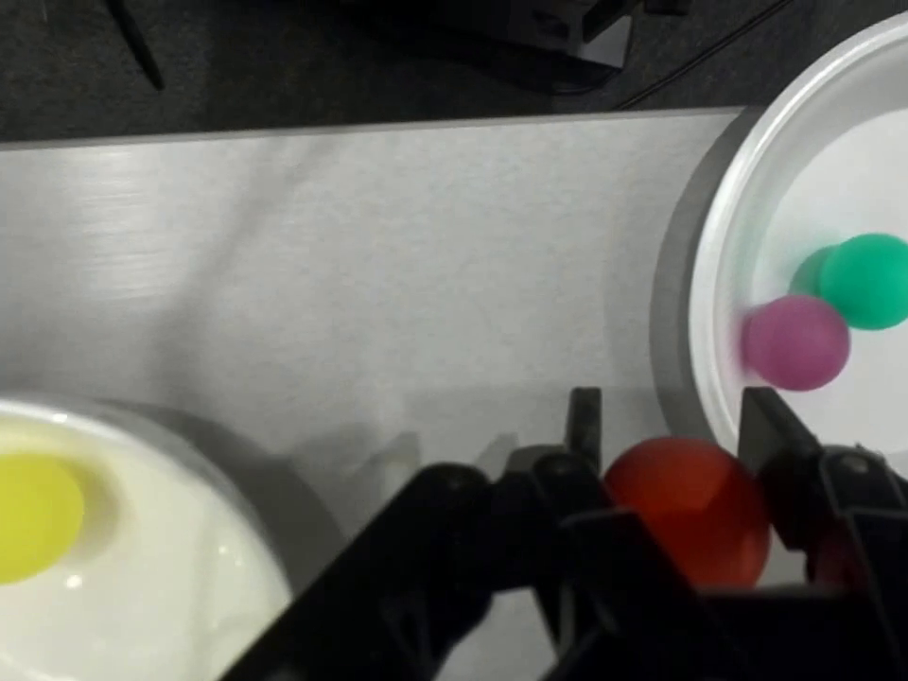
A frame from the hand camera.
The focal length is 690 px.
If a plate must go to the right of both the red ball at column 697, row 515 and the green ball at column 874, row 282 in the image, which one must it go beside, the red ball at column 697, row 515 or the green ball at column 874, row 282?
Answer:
the green ball
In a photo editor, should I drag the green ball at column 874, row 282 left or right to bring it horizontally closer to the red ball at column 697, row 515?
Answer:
left
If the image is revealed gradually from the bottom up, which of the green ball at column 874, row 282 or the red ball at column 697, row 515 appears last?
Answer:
the green ball
